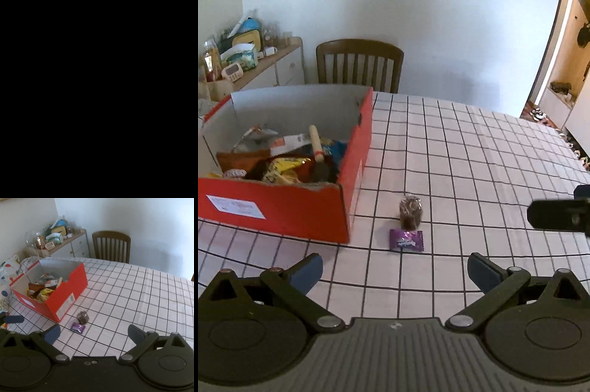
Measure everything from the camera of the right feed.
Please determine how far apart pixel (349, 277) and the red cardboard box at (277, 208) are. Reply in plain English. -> I get 10.6 cm.
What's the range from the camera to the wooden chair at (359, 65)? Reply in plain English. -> Roughly 96.8 cm from the viewpoint.
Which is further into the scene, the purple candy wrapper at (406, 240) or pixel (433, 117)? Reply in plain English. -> My answer is pixel (433, 117).
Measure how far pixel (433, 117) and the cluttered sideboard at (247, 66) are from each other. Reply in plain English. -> Approximately 68.7 cm.
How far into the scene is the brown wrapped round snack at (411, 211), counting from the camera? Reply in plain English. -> It's about 26.1 cm away.
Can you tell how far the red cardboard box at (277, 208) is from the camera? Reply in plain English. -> Around 20.5 cm.
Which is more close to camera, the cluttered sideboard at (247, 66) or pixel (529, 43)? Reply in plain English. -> It's the cluttered sideboard at (247, 66).
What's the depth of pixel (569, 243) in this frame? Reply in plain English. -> The camera is 28.2 cm from pixel (569, 243).
